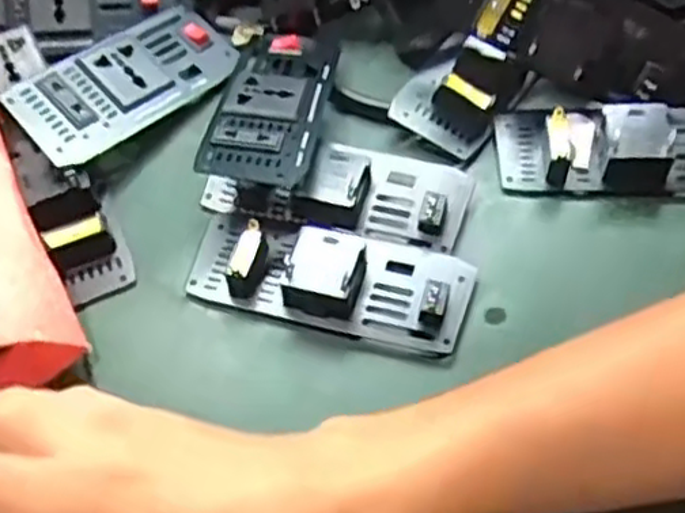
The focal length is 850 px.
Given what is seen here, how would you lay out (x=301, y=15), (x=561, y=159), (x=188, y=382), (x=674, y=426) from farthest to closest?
(x=301, y=15) > (x=561, y=159) > (x=188, y=382) > (x=674, y=426)

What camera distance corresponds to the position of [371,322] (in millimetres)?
419

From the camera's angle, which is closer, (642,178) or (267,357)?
(267,357)

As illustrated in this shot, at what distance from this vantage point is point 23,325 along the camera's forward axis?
383 millimetres

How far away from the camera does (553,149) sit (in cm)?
46.0

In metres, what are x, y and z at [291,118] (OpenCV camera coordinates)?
(-0.027, -0.072, 0.448)

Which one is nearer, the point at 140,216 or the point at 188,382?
the point at 188,382

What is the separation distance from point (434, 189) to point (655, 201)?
0.12 meters

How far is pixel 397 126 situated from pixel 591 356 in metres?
0.20

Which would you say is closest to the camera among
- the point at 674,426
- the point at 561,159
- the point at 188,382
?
the point at 674,426

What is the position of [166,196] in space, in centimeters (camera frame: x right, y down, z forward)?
(-9.9, -3.4, 47.7)

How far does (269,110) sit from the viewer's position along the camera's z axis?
45.1 centimetres

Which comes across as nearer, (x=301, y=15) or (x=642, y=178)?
(x=642, y=178)

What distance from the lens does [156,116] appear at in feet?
1.59

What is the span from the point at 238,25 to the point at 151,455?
34.3 centimetres

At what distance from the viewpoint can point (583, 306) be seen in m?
0.43

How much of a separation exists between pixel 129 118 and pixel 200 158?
6.9 centimetres

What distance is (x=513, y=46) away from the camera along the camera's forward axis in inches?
18.96

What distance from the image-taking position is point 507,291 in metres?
0.43

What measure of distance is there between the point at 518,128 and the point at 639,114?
6.5 centimetres

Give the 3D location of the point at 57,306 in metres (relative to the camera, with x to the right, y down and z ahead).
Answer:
(-0.137, 0.024, 0.406)

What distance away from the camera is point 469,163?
479mm

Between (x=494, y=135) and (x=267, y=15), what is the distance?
16.3 cm
